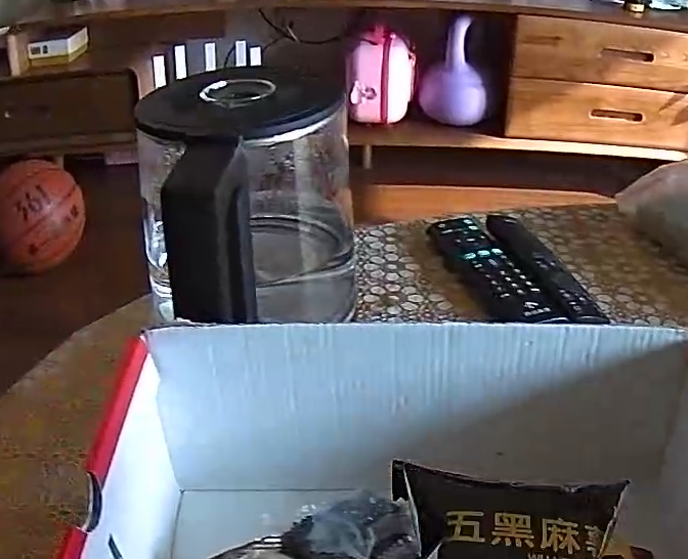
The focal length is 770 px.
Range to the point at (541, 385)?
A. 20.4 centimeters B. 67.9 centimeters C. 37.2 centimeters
C
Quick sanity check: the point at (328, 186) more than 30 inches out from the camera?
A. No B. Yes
A
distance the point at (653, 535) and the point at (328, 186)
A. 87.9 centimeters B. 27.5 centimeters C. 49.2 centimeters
B
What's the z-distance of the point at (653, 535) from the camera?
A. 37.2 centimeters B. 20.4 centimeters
A
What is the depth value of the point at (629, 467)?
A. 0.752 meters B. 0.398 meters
B
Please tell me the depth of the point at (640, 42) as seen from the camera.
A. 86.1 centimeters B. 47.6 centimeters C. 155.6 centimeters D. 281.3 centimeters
C
